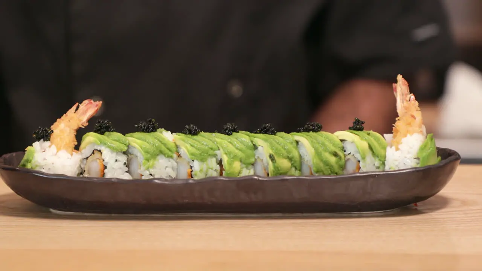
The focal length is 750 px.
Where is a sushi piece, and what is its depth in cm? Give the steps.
Location: (409, 134)
Edge pixels: (401, 75), (412, 166)
Span in the image = sqrt((412 - 401)**2 + (166 - 75)**2) = 92 px
True span ~ 6.0 cm
Distance = focal length * true span / span in the image = 750 * 6.0 / 92 = 48.9 cm
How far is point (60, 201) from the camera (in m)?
0.47
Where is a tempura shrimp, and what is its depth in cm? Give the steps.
Location: (406, 113)
Edge pixels: (397, 149), (400, 75)
Span in the image = sqrt((400 - 397)**2 + (149 - 75)**2) = 74 px
True span ~ 4.9 cm
Distance = focal length * true span / span in the image = 750 * 4.9 / 74 = 49.7 cm
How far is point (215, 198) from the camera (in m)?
0.47
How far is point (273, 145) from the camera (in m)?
0.49
